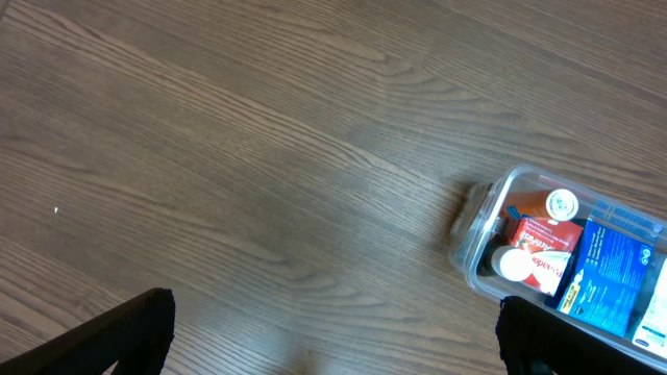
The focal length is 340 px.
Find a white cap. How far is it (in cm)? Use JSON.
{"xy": [513, 265], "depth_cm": 30.6}
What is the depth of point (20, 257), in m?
0.414
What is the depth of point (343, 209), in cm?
42.1
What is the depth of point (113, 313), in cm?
7.4
